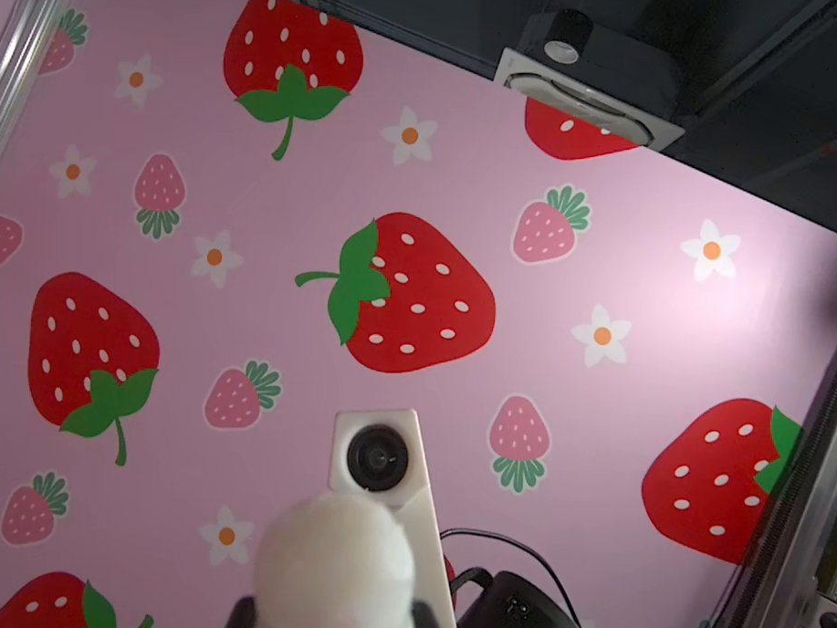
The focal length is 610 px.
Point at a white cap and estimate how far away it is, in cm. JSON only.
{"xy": [337, 555], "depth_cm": 6.8}
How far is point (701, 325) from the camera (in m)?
0.645
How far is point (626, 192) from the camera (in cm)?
66.2
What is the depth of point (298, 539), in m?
0.070
